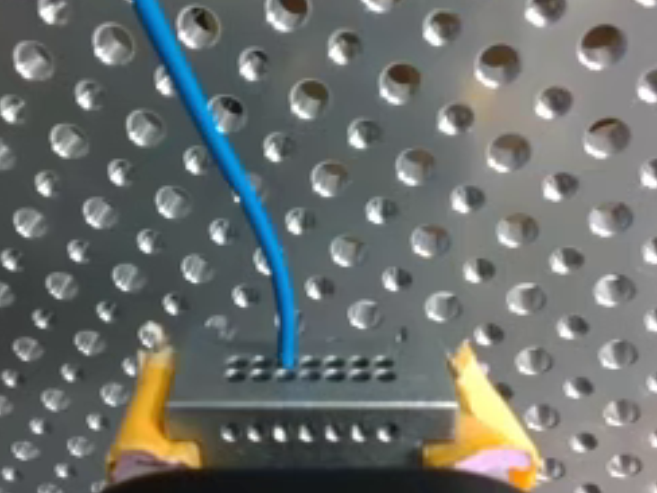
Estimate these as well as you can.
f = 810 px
- Guess how far the metal connector at 316,397 is from the lens. In millimeters, please. If something is missing from the image, reply can't see it.
- 115 mm from the camera.
